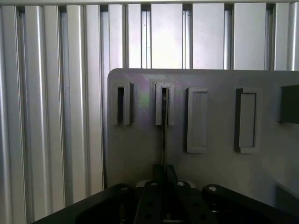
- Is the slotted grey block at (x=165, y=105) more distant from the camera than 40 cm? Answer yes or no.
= No.
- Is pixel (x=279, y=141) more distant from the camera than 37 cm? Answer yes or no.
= No.
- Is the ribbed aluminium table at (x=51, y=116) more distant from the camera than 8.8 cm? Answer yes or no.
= Yes.
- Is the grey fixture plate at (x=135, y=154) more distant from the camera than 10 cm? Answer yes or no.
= Yes.
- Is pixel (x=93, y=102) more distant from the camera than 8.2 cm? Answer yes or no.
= Yes.
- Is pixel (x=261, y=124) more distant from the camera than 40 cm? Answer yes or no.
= No.
